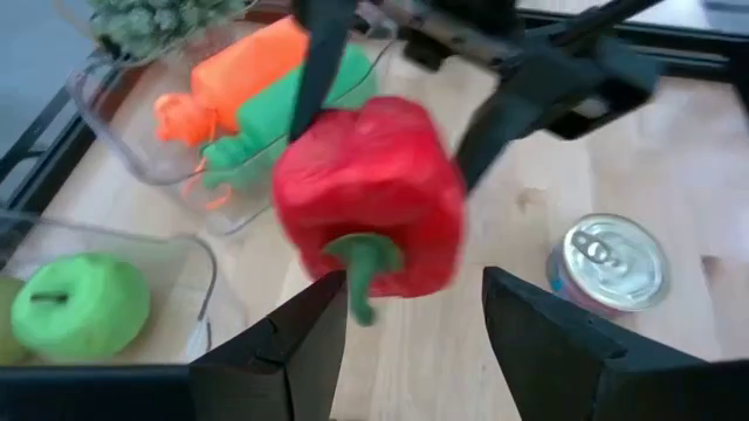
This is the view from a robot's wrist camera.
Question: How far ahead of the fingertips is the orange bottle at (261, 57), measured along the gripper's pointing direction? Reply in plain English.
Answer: 30.0 cm along the approach axis.

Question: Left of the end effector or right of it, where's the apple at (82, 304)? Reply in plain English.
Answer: That's left.

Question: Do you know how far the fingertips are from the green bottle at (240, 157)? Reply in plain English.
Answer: About 26.8 cm from the green bottle at (240, 157).

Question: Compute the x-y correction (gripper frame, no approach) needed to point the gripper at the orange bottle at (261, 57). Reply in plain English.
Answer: Slide 12.4 cm to the left and 7.4 cm up.

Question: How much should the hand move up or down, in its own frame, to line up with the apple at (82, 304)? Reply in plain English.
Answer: Looks like 8.6 cm down.

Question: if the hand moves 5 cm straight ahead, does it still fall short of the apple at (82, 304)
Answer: yes

